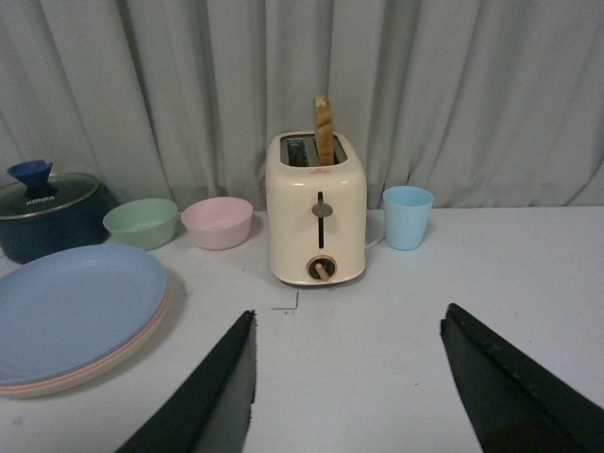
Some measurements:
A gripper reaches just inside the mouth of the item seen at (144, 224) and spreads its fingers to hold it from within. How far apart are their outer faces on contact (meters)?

0.11 meters

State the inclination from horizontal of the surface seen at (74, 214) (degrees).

89 deg

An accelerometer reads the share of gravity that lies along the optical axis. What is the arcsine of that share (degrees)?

29 deg

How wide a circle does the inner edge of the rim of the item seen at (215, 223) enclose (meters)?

0.11 meters

